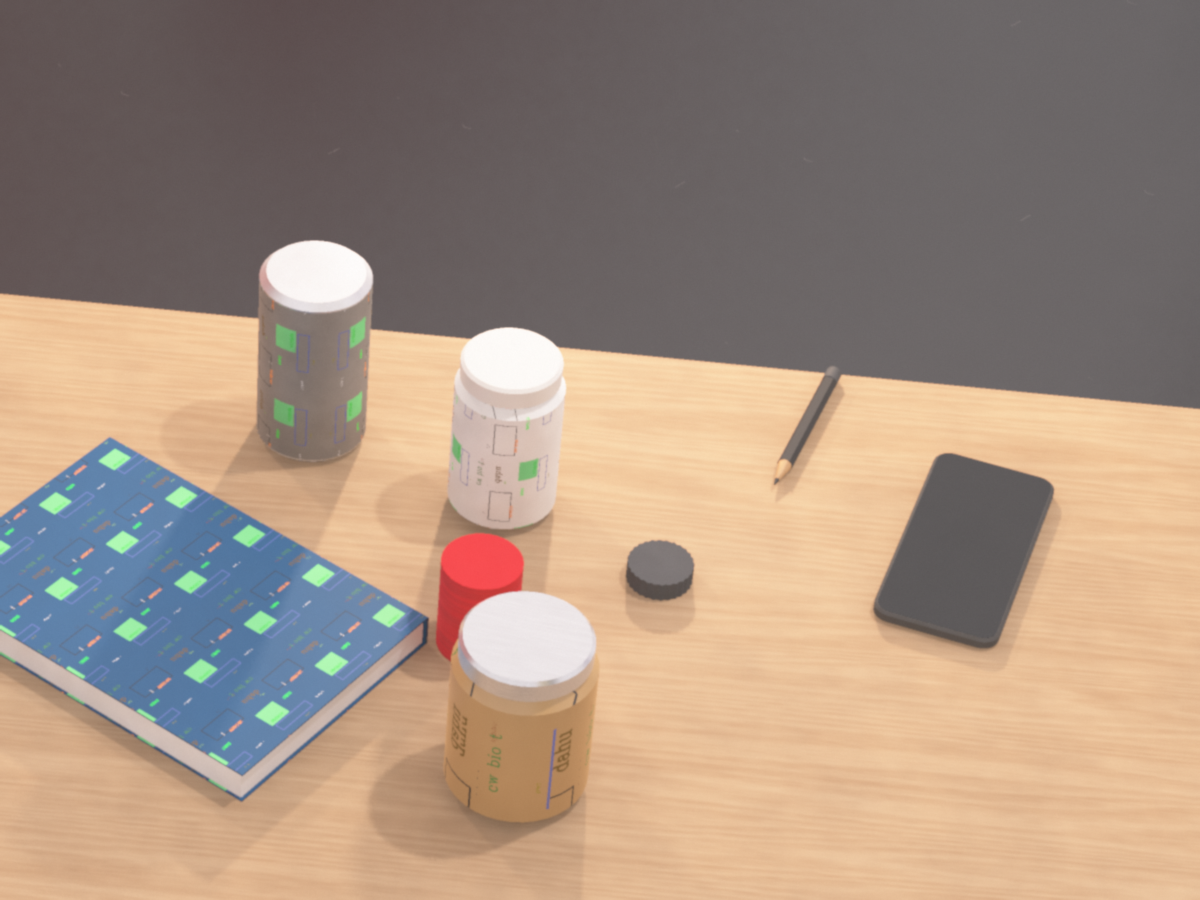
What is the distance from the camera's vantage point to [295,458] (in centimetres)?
221.1

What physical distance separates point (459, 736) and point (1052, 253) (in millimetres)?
2014

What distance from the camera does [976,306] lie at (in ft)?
12.483

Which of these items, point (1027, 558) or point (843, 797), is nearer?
point (843, 797)

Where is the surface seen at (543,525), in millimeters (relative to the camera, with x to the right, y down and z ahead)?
(-33, 45, 2190)

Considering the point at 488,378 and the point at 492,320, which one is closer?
the point at 488,378

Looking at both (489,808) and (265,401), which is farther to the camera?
(265,401)

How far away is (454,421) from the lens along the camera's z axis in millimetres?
2152

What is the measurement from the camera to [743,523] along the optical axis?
86.80 inches

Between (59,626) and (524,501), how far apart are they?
285mm

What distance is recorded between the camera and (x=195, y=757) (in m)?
2.009

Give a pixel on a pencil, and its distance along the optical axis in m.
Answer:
[807,422], 2.266 m

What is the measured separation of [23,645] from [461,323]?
5.544ft

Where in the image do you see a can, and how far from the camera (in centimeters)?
[313,350], 215.6 centimeters

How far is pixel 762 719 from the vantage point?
6.824 ft

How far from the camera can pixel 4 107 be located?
12.917 feet

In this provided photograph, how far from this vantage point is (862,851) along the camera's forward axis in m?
2.009

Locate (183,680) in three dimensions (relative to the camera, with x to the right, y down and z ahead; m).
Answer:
(-0.229, 0.127, 2.039)

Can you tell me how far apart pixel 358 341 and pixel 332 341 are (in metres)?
0.020
